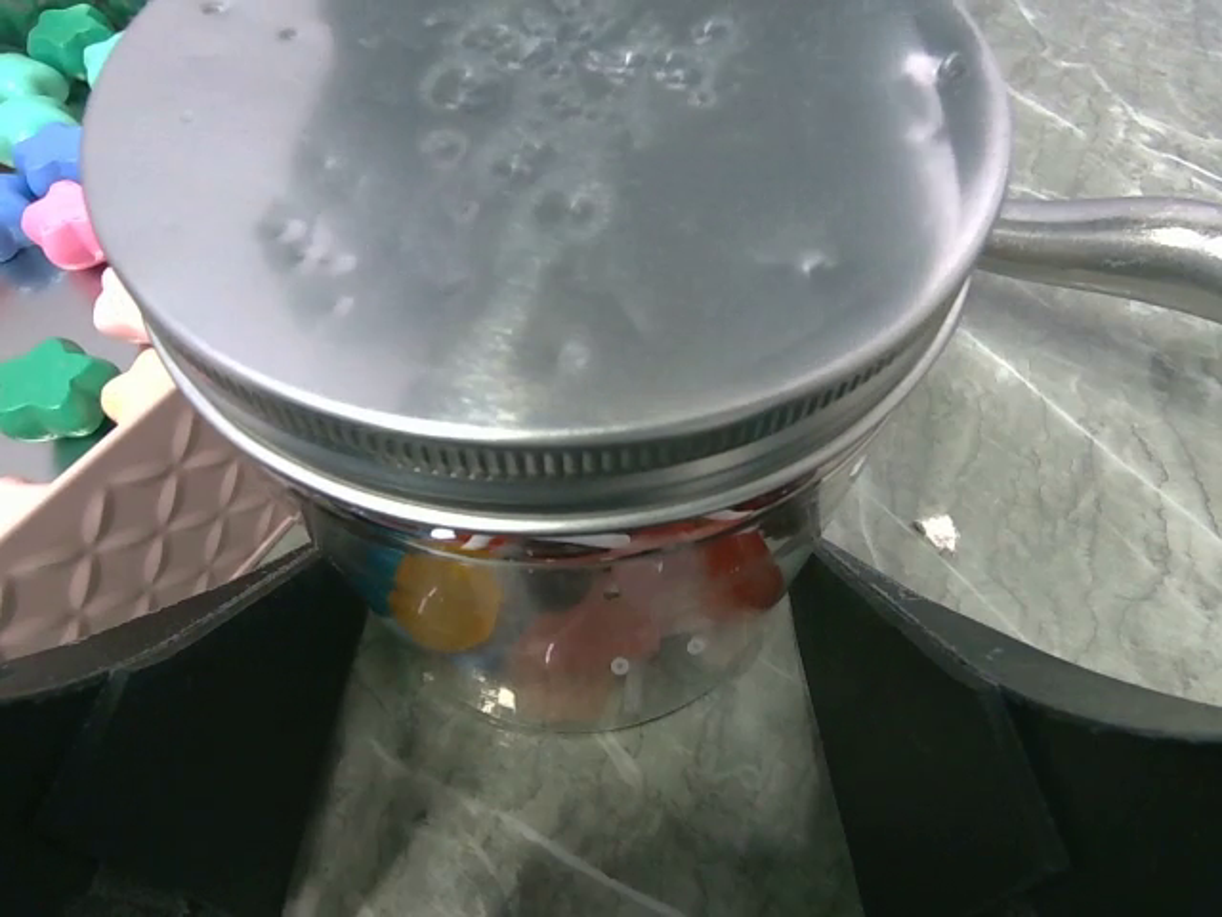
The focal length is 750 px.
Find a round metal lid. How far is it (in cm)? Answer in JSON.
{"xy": [461, 249], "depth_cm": 6.0}
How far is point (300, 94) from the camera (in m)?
0.069
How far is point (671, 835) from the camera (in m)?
0.130
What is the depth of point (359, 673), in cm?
14.3
